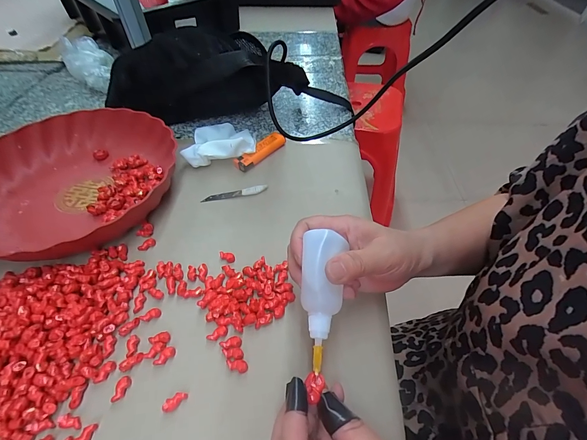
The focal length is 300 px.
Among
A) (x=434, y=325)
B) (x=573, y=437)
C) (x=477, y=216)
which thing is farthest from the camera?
(x=434, y=325)

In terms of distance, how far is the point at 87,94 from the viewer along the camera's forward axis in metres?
0.575

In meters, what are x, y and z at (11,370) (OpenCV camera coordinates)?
(-0.215, 0.115, 0.231)

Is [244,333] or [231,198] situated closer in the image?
[244,333]

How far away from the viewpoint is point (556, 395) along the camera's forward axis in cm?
17.1

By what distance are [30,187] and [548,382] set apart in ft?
1.822

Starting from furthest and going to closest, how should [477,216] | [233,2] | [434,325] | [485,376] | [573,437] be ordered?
1. [233,2]
2. [434,325]
3. [477,216]
4. [485,376]
5. [573,437]

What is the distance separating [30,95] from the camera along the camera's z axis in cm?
57.3

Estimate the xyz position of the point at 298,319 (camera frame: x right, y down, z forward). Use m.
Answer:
(0.004, 0.090, 0.276)

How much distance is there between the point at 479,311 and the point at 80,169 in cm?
49.5

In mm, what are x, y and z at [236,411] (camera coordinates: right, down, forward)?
(-44, 147, 233)

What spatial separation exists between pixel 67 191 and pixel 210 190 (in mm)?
185

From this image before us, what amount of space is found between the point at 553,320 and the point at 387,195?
0.931 m

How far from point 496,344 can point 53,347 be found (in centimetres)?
34.2

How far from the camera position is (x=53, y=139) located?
1.416 feet

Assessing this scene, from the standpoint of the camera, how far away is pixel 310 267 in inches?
8.90

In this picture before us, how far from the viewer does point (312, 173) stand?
0.397 m

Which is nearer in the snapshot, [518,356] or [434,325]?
[518,356]

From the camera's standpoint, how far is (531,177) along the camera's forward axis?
0.262 m

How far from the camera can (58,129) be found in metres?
0.433

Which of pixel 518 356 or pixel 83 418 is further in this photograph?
pixel 83 418

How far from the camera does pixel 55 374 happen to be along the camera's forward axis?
242mm

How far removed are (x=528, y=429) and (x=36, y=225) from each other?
485 mm
